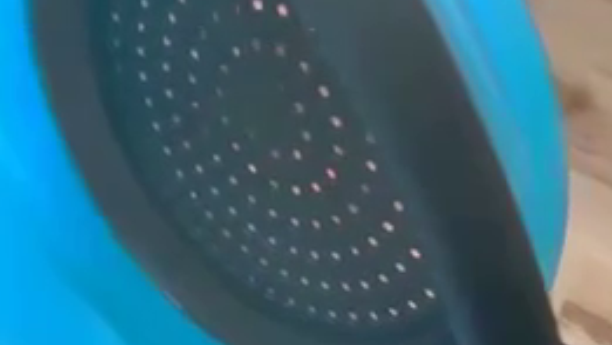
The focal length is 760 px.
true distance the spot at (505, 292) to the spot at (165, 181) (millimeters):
141
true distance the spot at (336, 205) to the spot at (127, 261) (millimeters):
74
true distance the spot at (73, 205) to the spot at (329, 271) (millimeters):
76
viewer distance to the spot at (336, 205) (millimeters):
159
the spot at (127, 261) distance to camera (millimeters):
208
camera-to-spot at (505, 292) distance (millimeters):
62
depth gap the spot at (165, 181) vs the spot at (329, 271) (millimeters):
26
